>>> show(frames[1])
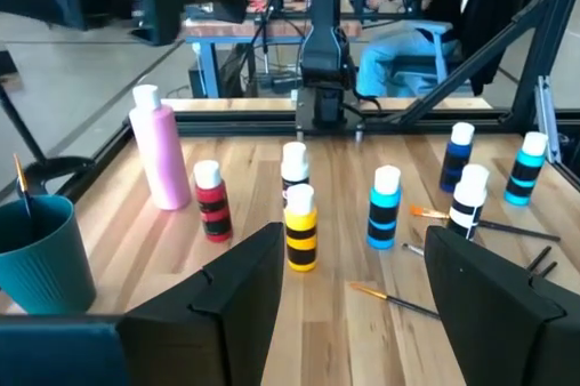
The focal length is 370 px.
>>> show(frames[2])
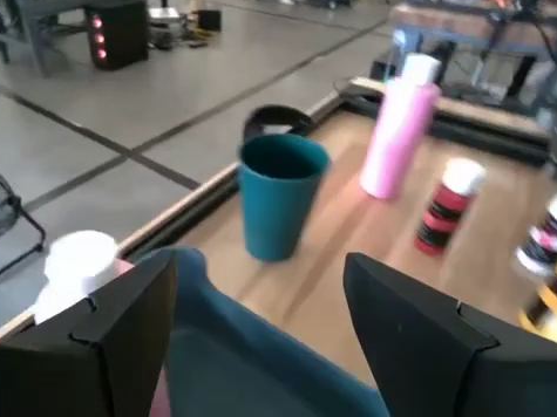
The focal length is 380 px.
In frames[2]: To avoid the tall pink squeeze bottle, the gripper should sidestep left.
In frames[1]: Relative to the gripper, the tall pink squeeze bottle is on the left.
